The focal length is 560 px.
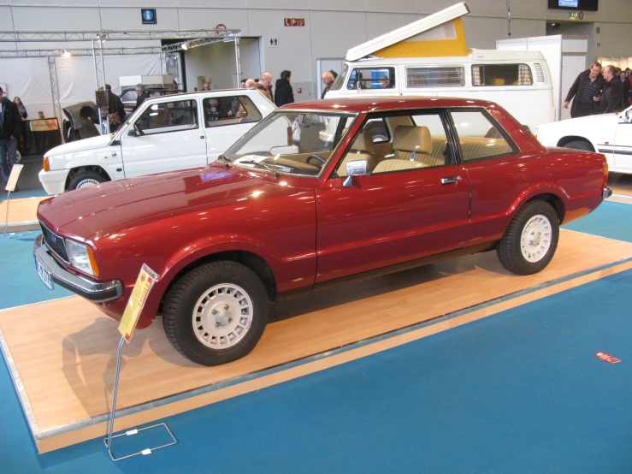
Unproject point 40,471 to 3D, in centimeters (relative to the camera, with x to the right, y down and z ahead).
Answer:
(-141, 120, 287)

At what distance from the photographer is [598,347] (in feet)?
13.0

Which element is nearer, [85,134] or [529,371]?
[529,371]

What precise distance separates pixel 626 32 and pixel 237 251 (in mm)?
29344

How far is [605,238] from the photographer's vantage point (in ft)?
20.2

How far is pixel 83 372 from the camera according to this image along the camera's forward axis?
3613 millimetres

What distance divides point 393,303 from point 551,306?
4.35 ft

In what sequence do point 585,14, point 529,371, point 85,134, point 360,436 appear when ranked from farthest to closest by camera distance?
point 585,14 > point 85,134 > point 529,371 > point 360,436

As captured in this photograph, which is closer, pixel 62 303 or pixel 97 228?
pixel 97 228

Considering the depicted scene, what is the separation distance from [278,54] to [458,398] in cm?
1759

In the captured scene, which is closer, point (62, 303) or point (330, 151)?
point (330, 151)

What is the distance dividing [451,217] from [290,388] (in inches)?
73.6

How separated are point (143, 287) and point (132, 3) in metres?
16.6

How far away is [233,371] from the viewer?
11.6 feet

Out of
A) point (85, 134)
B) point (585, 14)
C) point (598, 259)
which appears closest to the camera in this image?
point (598, 259)

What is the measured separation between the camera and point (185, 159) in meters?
8.38

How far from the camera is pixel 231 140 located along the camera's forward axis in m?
8.53

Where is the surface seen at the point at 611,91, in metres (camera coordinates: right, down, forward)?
(5.68, -2.81, 10.79)

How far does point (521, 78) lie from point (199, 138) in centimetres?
734

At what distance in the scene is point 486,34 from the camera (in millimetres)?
22922

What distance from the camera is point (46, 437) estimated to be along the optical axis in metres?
2.98

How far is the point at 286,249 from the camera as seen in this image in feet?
12.1

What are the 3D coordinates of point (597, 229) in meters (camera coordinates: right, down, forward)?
(3.45, -0.09, 6.86)
